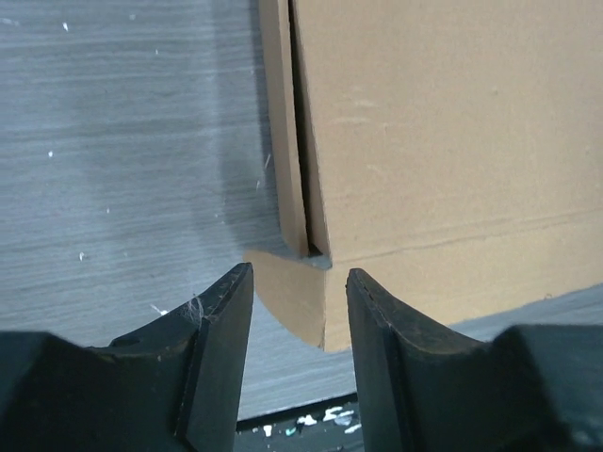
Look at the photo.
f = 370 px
Operator: State the distance between the gripper fingertips and the cardboard seen at [445, 120]. (Unit: cm) Just the number.
Robot: 11.1
